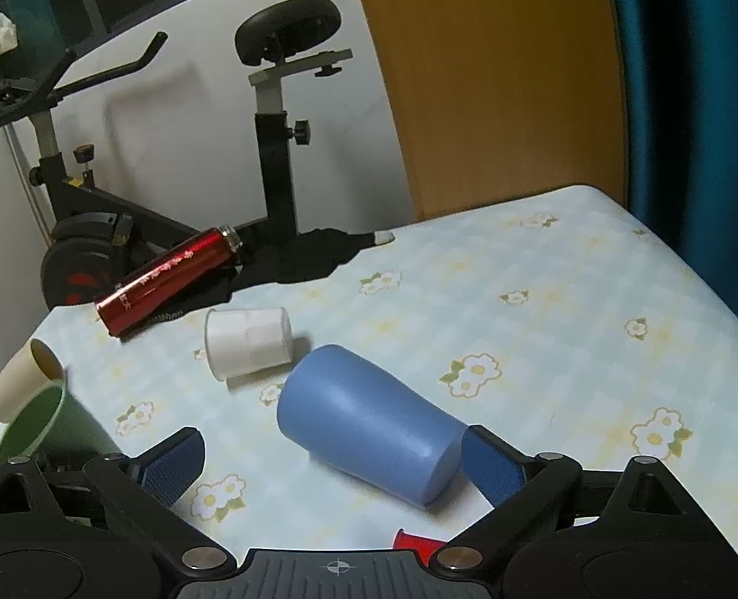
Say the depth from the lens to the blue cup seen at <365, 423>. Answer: 23.0 cm from the camera.
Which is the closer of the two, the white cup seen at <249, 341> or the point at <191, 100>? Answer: Closer: the white cup seen at <249, 341>
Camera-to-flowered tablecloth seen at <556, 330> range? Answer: It's roughly 32.6 cm from the lens.
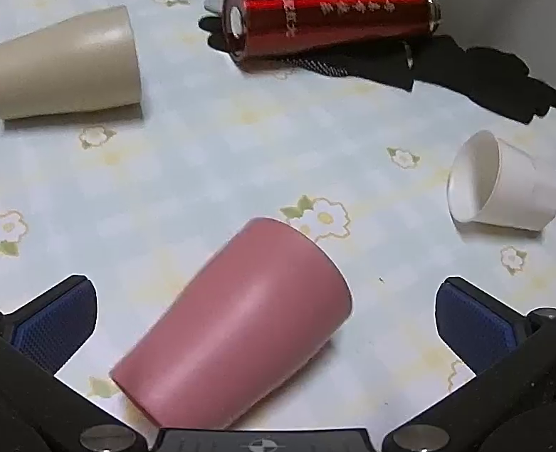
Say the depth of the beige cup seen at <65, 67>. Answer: 31.3 cm from the camera.
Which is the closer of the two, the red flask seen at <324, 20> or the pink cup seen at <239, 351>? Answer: Closer: the pink cup
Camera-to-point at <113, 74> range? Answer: It's roughly 32.5 cm from the lens.
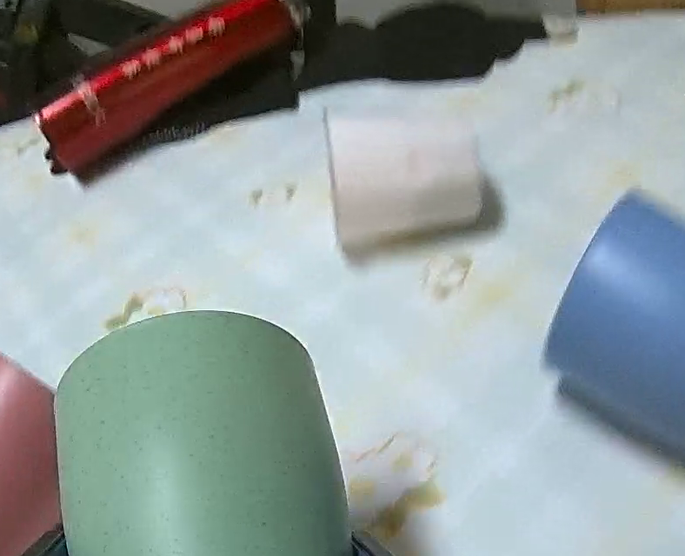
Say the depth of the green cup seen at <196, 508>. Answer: 10.2 cm from the camera.
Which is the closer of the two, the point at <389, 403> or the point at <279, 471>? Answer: Closer: the point at <279, 471>
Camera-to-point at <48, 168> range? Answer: It's roughly 44.7 cm from the lens.
